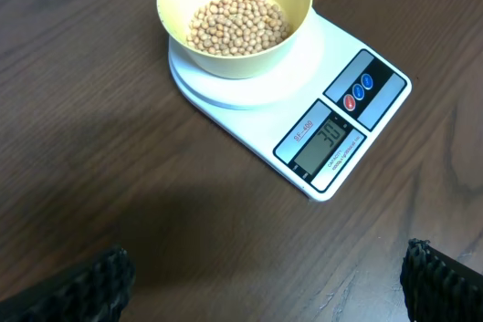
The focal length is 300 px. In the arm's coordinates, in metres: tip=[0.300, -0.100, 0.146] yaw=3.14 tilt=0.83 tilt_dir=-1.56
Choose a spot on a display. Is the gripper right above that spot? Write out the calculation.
Display: pixel (331, 134)
Going straight down, the gripper lands at: (269, 270)
Gap right in the picture ≈ 0.053 m
Gap up in the picture ≈ 0.110 m
Picture right, in the arm's axes = (cos(yaw), sin(yaw)) = (cos(3.14), sin(3.14)) = (-1.000, 0.002)
Picture up, in the arm's axes = (-sin(yaw), cos(yaw)) = (-0.002, -1.000)
Move = gap right * picture right + gap up * picture up = 0.053 * (-1.000, 0.002) + 0.110 * (-0.002, -1.000) = (-0.053, -0.110) m
Goal = tip + move = (0.300, -0.100) + (-0.053, -0.110) = (0.247, -0.210) m
Distance to move = sqrt((-0.053)^2 + (-0.110)^2) = 0.122 m
Lined up (within 0.02 m)? 0.122 >= 0.02, so no
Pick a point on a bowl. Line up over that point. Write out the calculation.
Bowl: pixel (174, 20)
Going straight down, the gripper lands at: (269, 270)
Gap right in the picture ≈ -0.078 m
Gap up in the picture ≈ 0.188 m
Picture right, in the arm's axes = (cos(yaw), sin(yaw)) = (cos(3.14), sin(3.14)) = (-1.000, 0.002)
Picture up, in the arm's axes = (-sin(yaw), cos(yaw)) = (-0.002, -1.000)
Move = gap right * picture right + gap up * picture up = -0.078 * (-1.000, 0.002) + 0.188 * (-0.002, -1.000) = (0.078, -0.188) m
Goal = tip + move = (0.300, -0.100) + (0.078, -0.188) = (0.378, -0.288) m
Distance to move = sqrt(0.078^2 + (-0.188)^2) = 0.204 m
Already lined up (within 0.02 m)? 0.204 >= 0.02, so no
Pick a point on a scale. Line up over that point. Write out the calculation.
Scale: pixel (309, 112)
Going straight down, the gripper lands at: (269, 270)
Gap right in the picture ≈ 0.034 m
Gap up in the picture ≈ 0.129 m
Picture right, in the arm's axes = (cos(yaw), sin(yaw)) = (cos(3.14), sin(3.14)) = (-1.000, 0.002)
Picture up, in the arm's axes = (-sin(yaw), cos(yaw)) = (-0.002, -1.000)
Move = gap right * picture right + gap up * picture up = 0.034 * (-1.000, 0.002) + 0.129 * (-0.002, -1.000) = (-0.034, -0.129) m
Goal = tip + move = (0.300, -0.100) + (-0.034, -0.129) = (0.266, -0.229) m
Distance to move = sqrt((-0.034)^2 + (-0.129)^2) = 0.133 m
Already lined up (within 0.02 m)? 0.133 >= 0.02, so no
